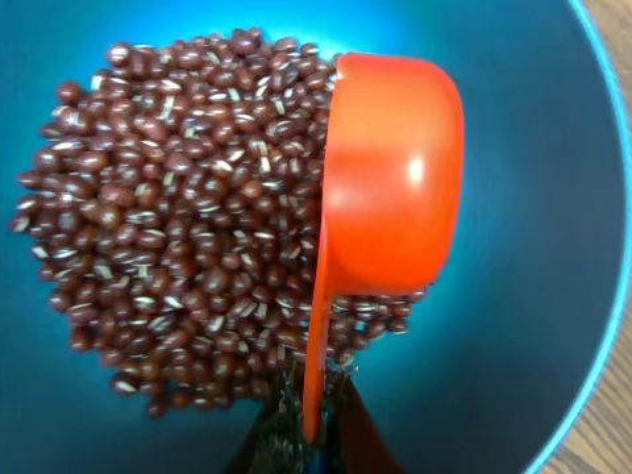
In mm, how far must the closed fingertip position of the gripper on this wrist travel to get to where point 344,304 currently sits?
47

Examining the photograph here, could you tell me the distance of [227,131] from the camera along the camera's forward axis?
13.4 cm

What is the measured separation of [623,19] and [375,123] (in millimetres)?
217

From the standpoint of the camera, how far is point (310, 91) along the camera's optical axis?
0.14 metres

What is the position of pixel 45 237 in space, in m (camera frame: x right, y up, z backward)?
(-0.079, 0.000, -0.125)

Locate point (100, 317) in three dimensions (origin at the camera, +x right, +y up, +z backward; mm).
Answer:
(-64, -24, -127)

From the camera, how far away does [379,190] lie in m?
0.09

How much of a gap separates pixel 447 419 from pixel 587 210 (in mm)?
63

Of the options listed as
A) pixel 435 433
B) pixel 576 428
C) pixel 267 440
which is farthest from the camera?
pixel 576 428

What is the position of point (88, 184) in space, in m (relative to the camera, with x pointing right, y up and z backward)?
(-0.067, 0.015, -0.127)

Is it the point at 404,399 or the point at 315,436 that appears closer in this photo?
the point at 315,436

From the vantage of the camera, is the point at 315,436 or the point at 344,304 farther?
the point at 344,304

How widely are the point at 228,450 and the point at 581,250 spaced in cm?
10.6

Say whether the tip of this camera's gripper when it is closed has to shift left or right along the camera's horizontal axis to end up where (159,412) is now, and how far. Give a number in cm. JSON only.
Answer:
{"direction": "left", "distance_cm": 4.7}

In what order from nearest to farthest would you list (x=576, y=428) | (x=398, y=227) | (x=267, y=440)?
(x=267, y=440) → (x=398, y=227) → (x=576, y=428)

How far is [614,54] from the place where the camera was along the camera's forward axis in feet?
0.71

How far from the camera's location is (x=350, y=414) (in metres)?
0.07

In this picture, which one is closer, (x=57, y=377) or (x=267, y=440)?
(x=267, y=440)

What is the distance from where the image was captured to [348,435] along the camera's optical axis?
0.209 feet

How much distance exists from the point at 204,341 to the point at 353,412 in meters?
0.07

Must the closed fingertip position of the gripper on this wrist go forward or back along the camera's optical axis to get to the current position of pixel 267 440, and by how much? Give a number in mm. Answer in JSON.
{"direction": "back", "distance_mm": 32}

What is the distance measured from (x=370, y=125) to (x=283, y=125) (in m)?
0.05

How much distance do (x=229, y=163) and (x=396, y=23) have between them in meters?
0.07

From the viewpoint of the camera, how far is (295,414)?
7.1cm

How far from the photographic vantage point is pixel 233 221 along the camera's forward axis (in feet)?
0.43

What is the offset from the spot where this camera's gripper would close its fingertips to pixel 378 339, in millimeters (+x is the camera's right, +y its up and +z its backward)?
(19, 0, -49)

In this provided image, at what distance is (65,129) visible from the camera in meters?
0.13
